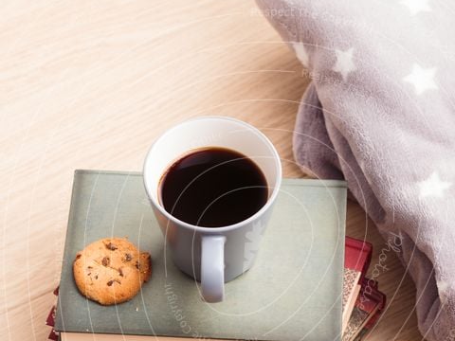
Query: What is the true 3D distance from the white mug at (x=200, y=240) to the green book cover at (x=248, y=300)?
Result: Estimated: 76mm.
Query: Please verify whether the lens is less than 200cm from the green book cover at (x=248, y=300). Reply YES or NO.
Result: YES
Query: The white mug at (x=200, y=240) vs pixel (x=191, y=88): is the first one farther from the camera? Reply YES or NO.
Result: NO
